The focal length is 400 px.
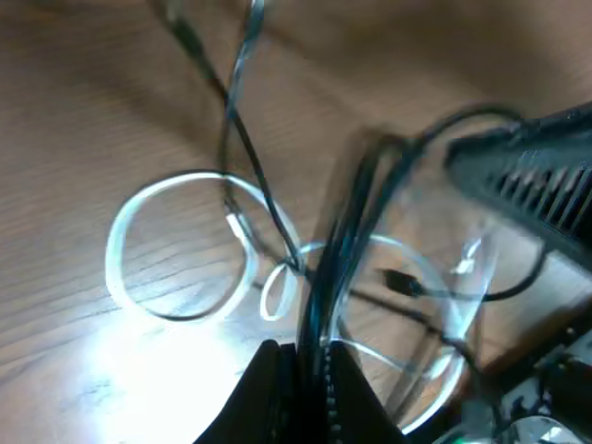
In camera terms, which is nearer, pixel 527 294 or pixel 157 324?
pixel 157 324

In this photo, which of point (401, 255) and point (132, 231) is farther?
point (401, 255)

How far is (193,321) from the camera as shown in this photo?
0.273 meters

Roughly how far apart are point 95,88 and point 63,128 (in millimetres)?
31

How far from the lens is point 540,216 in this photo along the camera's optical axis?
153 mm

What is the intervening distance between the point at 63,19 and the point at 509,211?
25.8 cm

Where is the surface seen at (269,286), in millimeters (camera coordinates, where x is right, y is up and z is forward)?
(-19, -47, 292)

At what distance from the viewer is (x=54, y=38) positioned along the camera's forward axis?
0.760ft

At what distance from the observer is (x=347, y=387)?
70 mm

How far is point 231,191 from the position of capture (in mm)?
276

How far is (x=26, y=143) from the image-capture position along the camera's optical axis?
23.0 centimetres

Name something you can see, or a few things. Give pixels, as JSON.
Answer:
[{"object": "black cable", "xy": [336, 265]}, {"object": "white cable", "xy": [114, 253]}]

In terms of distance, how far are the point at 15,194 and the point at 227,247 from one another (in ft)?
0.416

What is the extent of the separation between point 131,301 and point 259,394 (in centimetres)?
21.4

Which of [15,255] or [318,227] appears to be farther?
[318,227]

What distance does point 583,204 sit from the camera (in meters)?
0.142

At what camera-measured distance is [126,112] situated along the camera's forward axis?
0.815 feet

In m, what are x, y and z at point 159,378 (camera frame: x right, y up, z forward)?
(-0.090, -0.104, 0.267)
